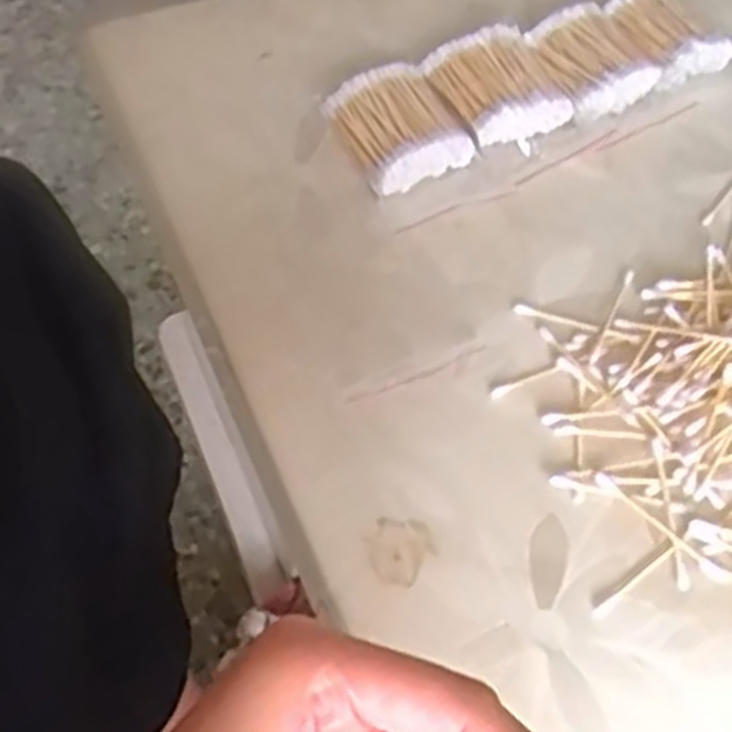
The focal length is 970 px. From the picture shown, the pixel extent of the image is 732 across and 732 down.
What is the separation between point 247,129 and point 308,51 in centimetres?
7.9

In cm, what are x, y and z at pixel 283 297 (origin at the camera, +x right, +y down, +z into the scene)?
(-4.3, -3.6, 50.5)

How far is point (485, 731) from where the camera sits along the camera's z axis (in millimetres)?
202

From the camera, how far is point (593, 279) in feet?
1.727

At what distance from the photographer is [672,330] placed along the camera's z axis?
0.499m

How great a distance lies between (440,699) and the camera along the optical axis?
0.674ft

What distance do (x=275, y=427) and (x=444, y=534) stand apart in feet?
0.305

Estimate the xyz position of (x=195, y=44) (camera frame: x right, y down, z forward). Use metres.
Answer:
(-0.106, -0.200, 0.588)

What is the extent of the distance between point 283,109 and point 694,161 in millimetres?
243

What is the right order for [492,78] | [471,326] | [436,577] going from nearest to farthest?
[436,577]
[471,326]
[492,78]

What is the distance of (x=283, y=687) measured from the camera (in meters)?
0.204

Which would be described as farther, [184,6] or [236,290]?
[184,6]

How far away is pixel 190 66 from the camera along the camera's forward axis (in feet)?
1.897

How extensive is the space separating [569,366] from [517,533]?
9.3 cm

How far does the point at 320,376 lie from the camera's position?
1.570ft

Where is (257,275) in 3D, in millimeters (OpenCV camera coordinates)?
(-58, -48, 510)

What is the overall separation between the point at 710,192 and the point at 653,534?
8.60 inches

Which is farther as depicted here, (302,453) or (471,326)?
(471,326)

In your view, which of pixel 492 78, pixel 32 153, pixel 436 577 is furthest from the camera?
pixel 32 153

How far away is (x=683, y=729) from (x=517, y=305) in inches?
8.30

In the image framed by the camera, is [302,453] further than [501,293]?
No

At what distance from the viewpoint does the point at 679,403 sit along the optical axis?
47.7 cm

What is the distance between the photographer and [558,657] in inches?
16.86
